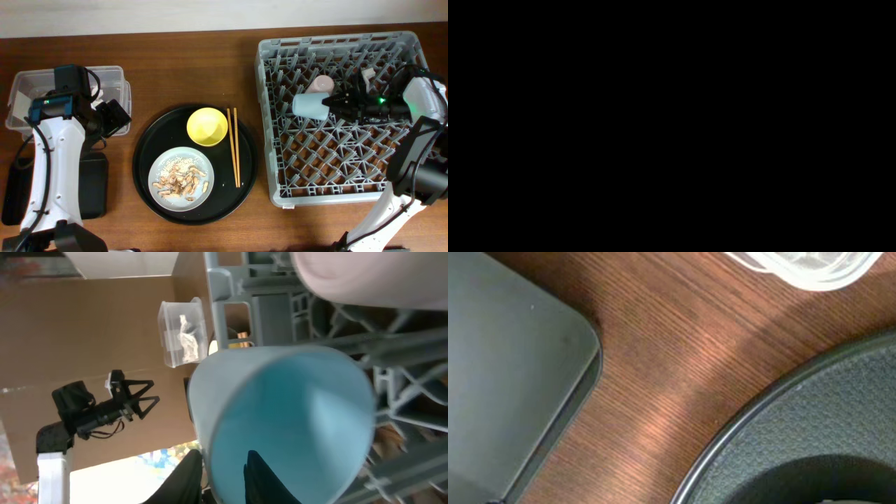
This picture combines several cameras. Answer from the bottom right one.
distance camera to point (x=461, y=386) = 10.4 in
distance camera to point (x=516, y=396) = 10.4 in
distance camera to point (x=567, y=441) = 10.7 in
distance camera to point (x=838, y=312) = 9.6 in
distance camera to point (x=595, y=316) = 10.0 in
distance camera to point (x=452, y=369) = 10.3 in
